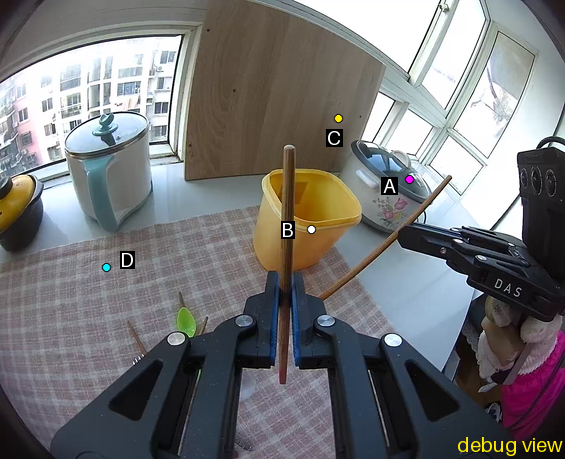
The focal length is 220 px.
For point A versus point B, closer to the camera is point B.
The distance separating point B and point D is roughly 0.317 metres.
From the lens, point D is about 0.251 metres away.
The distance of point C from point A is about 0.262 metres.
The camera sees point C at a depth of 0.556 metres.
